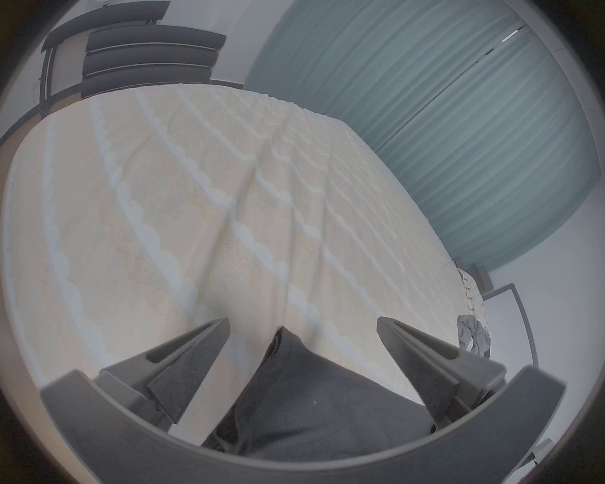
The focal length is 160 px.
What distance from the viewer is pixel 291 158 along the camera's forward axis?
0.275m

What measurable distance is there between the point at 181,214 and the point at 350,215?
0.850 ft

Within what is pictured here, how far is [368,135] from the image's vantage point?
113.0cm

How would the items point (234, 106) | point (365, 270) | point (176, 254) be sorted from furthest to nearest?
point (234, 106), point (365, 270), point (176, 254)

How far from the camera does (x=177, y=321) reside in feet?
0.293

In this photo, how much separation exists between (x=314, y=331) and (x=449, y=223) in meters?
1.656

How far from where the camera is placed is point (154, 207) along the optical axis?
0.112m

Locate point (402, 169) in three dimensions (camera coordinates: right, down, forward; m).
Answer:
(0.822, -0.592, 1.141)

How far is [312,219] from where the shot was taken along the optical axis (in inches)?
8.68

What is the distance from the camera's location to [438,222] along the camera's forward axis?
3.918ft

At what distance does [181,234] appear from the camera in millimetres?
118

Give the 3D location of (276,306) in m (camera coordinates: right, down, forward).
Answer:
(-0.023, 0.056, 0.138)

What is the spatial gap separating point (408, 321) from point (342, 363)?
18.7 cm

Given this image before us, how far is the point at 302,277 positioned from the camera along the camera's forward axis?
0.167 m

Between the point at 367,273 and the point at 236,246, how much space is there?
192 millimetres

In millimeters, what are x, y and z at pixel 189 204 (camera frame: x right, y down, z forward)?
(-105, -35, 133)

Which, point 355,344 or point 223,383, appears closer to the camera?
point 223,383

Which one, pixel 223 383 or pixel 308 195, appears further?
pixel 308 195

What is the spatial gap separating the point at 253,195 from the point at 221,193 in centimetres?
3.7

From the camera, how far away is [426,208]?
1191 millimetres

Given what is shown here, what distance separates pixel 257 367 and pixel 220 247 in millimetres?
102

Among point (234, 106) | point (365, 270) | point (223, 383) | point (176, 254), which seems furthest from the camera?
point (234, 106)

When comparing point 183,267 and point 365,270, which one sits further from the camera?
point 365,270
